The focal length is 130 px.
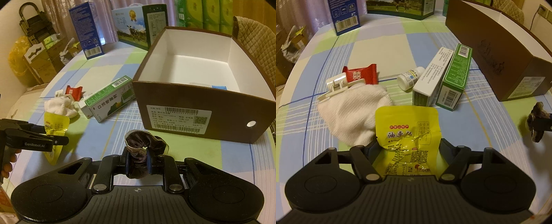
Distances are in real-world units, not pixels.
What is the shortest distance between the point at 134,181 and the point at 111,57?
49.3cm

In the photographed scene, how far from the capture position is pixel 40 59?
2.859 feet

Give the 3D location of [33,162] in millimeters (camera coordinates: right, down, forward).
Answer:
(-275, 115, 243)

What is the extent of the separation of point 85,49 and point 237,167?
2.237 ft

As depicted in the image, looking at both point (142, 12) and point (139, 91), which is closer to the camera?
point (139, 91)

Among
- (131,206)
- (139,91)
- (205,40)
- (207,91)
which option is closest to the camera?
(131,206)

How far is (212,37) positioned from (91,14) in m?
0.482

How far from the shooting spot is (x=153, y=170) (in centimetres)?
9.0

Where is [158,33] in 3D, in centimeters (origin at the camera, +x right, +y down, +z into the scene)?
(8.4, -35.8, 44.6)

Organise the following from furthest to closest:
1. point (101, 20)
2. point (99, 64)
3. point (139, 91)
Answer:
point (101, 20) > point (99, 64) > point (139, 91)

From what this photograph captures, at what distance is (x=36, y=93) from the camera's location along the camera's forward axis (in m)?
1.071

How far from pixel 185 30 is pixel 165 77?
0.199 meters

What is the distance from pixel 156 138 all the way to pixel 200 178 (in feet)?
0.280

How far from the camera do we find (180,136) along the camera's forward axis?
237mm

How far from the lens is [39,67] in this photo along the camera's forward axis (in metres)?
0.946

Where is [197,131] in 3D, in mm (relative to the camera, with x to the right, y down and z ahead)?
(106, 21, 213)

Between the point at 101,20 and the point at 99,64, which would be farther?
the point at 101,20

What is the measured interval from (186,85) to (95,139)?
0.685 ft

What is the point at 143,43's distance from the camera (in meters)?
0.483

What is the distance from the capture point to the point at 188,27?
12.91 inches

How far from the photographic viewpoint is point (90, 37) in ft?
1.523

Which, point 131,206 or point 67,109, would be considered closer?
point 131,206

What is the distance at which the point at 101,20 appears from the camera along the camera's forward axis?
1.187m
